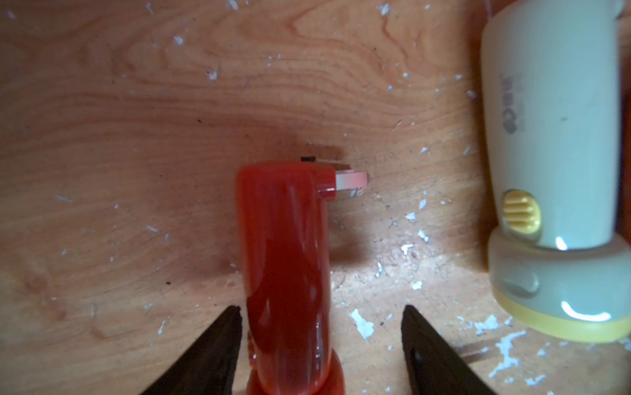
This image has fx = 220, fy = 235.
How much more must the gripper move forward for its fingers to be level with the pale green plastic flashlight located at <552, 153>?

1.8 cm

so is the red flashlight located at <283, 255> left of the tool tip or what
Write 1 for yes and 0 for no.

1

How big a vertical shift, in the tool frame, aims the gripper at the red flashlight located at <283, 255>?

3.4 cm up

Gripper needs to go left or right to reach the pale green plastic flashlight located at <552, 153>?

Right

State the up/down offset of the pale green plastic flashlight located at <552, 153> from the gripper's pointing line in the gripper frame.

6.2 cm up

